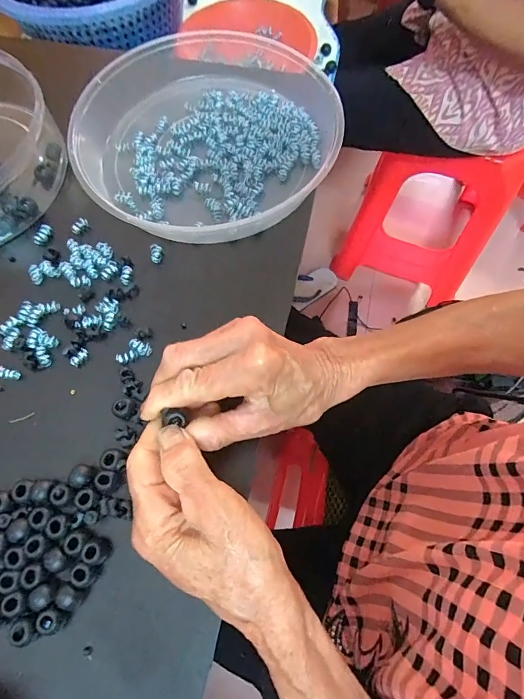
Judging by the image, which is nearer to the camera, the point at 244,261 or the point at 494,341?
the point at 494,341

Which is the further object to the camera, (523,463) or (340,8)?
(340,8)

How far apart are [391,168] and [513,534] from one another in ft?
2.596

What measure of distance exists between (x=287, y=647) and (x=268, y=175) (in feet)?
1.142

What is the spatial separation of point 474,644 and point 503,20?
69.1cm

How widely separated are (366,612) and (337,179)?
127.1cm

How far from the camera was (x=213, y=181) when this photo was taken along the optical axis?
1.168ft

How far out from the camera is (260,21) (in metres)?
0.594

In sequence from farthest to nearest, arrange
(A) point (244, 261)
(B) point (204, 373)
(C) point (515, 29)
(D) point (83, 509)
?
1. (C) point (515, 29)
2. (A) point (244, 261)
3. (D) point (83, 509)
4. (B) point (204, 373)

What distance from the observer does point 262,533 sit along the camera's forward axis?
0.665ft

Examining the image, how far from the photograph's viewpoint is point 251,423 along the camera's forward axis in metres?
0.241

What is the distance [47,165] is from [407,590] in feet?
1.515

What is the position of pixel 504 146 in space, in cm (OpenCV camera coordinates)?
(41.6, -34.7, 67.3)

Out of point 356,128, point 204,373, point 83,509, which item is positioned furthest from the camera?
point 356,128

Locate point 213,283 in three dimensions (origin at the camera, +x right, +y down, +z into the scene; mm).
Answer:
(-43, -59, 349)

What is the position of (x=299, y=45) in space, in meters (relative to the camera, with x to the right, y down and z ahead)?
(0.057, -0.455, 0.589)

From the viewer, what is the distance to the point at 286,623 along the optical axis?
7.75 inches

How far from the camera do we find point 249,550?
194 mm

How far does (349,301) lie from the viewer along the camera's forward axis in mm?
1153

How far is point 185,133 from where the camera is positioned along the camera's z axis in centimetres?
37.6

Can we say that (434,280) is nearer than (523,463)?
No

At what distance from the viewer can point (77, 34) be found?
1.613ft

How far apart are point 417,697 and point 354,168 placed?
1.331m
